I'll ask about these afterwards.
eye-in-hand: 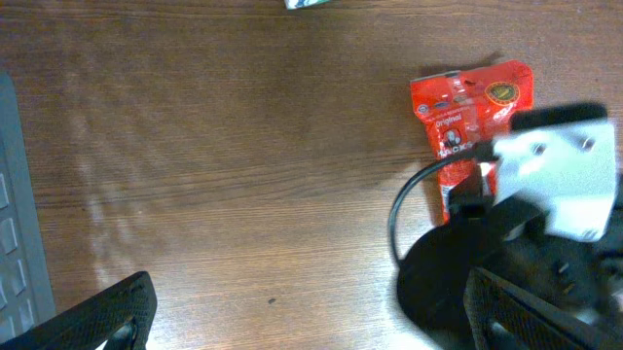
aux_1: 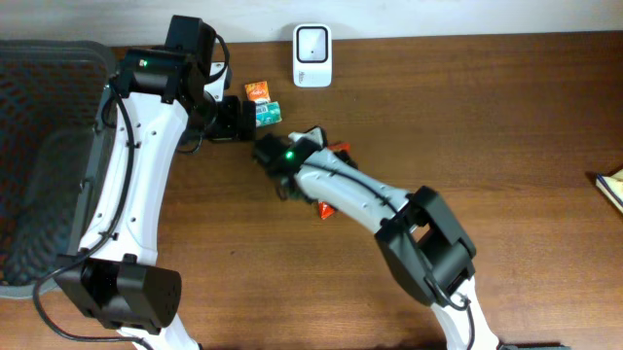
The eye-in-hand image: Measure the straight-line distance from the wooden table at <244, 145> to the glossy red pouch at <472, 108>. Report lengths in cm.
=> Approximately 21.2 cm.
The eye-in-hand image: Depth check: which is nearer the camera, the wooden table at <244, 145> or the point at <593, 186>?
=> The point at <593, 186> is nearer the lens.
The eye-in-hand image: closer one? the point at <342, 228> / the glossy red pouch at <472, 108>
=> The glossy red pouch at <472, 108>, I think.
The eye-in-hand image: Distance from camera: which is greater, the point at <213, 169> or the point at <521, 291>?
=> The point at <213, 169> is farther.
